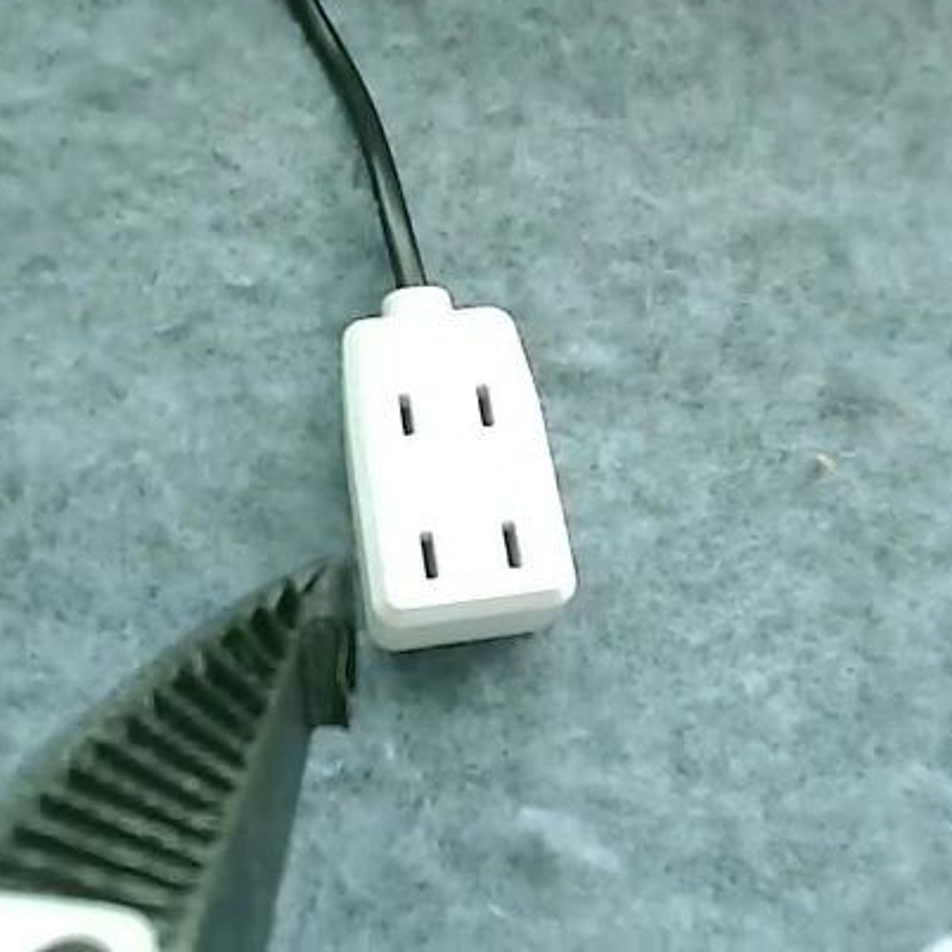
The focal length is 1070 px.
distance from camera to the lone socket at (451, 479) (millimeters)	156
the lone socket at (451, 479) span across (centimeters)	3.0
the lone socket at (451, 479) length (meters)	0.057
